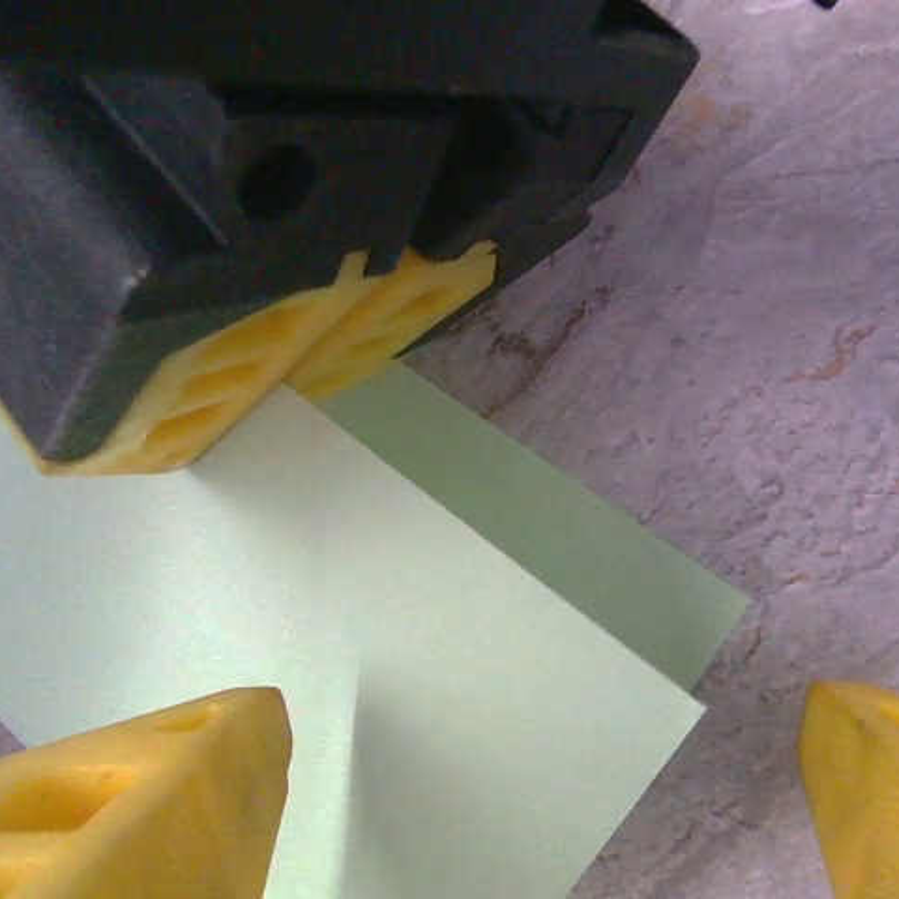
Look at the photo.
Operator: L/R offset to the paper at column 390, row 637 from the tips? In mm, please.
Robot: Just about 21mm to the left.
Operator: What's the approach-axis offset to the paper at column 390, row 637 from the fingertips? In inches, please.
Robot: Close to 0.4in.
